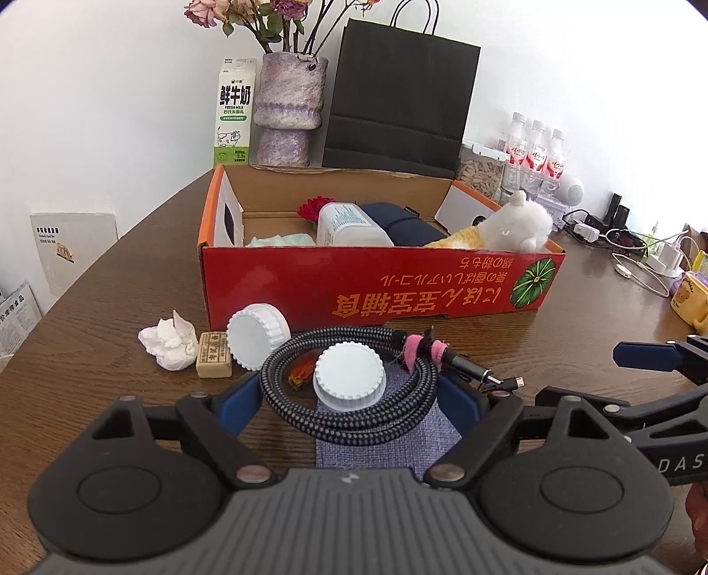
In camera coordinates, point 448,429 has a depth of 17 centimeters.
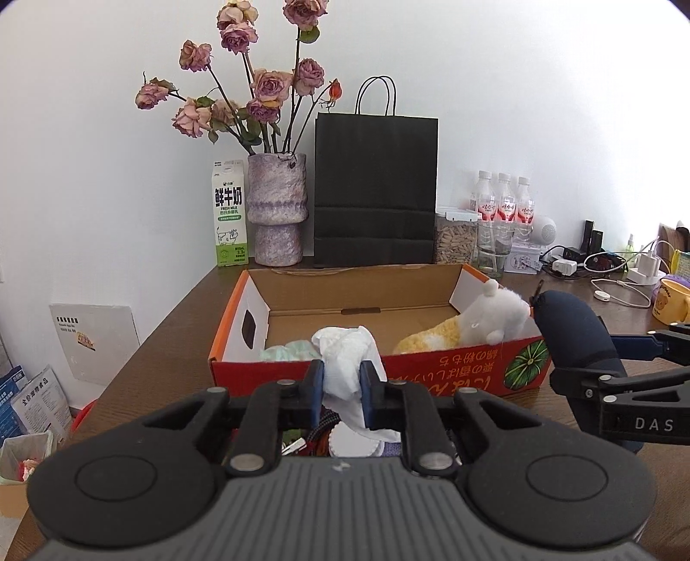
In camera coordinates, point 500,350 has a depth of 26 centimeters.
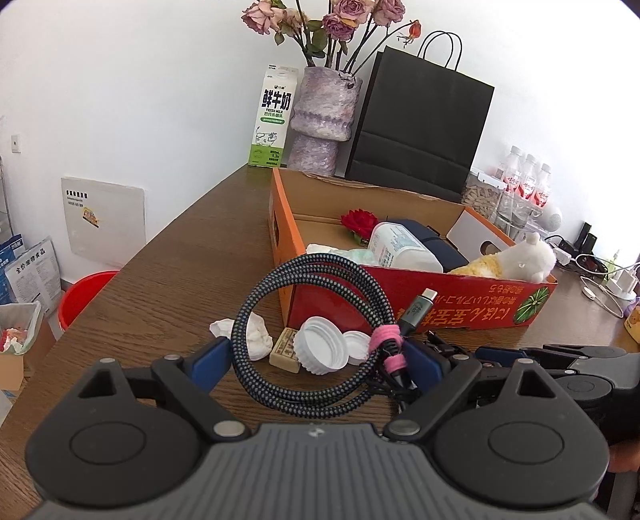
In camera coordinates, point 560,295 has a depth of 43 centimeters.
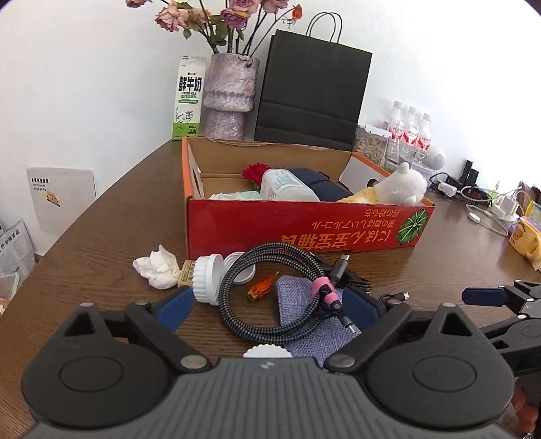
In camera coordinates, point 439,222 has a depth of 45 centimeters.
